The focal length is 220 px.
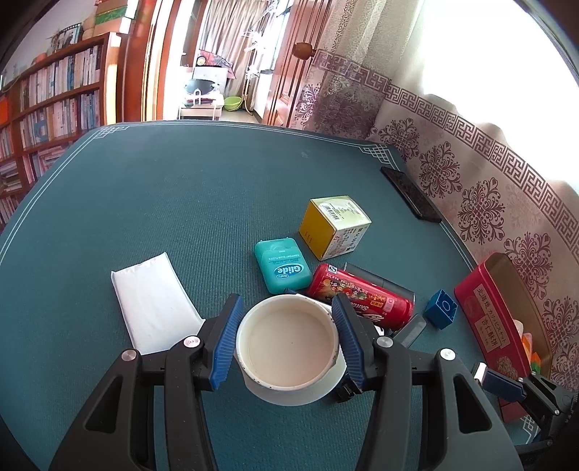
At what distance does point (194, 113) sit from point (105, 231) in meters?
3.087

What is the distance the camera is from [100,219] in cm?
18.1

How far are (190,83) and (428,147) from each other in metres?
2.875

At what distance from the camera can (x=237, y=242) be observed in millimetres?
210

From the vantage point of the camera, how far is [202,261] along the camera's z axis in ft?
0.608

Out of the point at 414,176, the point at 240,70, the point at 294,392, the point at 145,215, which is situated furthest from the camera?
the point at 240,70

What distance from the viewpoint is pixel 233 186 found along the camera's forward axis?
270 mm

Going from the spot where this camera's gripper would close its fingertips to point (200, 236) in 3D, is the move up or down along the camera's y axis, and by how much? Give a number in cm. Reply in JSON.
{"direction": "up", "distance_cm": 4.0}

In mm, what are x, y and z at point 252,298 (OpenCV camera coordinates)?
(-27, 45, 173)

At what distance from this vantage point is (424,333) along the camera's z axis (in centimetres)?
18.4

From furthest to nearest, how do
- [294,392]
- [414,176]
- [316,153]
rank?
[414,176] → [316,153] → [294,392]

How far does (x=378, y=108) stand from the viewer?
462mm

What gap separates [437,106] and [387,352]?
0.582 meters

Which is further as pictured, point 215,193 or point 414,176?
point 414,176

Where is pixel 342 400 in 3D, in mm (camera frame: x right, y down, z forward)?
(38, 106, 119)

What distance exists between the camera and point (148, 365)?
0.062m

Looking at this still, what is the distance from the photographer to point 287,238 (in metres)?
0.207

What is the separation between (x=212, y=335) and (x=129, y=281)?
0.100 metres

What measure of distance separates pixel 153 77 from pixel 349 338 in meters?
1.477

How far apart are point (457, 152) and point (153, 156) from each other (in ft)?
1.886

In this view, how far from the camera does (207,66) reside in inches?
119.52

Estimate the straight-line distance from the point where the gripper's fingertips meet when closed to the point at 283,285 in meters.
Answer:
0.042

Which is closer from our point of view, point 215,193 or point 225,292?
point 225,292

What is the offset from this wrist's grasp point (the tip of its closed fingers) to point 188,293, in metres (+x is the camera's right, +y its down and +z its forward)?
(-0.077, 0.006, 0.030)

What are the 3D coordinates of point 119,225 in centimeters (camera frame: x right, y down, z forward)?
(-17.4, -1.7, 18.4)

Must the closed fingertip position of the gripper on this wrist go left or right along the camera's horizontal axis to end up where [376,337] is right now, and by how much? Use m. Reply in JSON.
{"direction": "right", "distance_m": 0.037}

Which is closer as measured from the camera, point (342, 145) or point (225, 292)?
point (225, 292)
